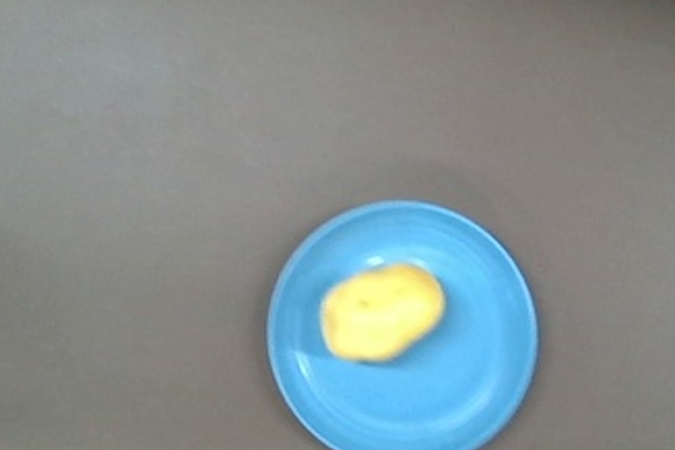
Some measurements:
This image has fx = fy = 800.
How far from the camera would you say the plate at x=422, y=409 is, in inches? 24.1 in.
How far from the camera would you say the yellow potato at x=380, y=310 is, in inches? 22.3 in.
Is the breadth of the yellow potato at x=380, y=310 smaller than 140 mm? Yes.
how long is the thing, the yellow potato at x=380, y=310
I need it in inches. 3.5 in.
